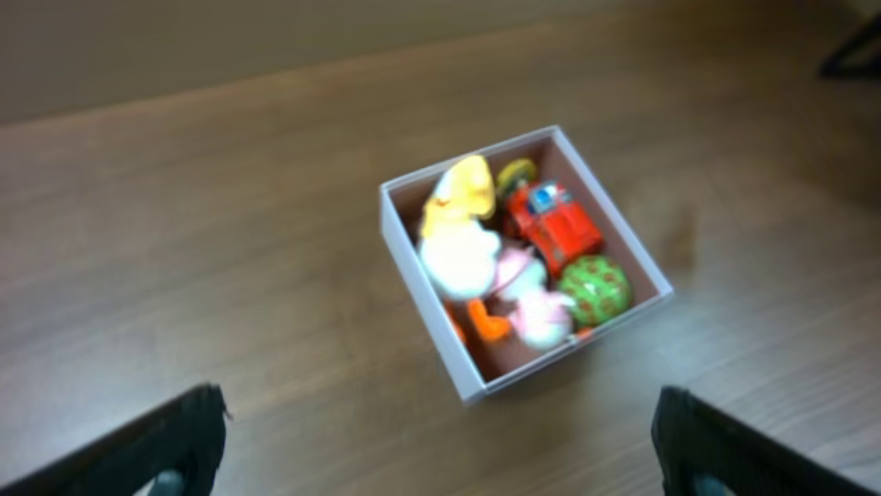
A grasp on the green ball requires a jaw opening of about 4.9 centimeters.
The distance separating the green ball seen at (595, 284) and the duck seen at (457, 248) is roughly 12.6 centimeters.
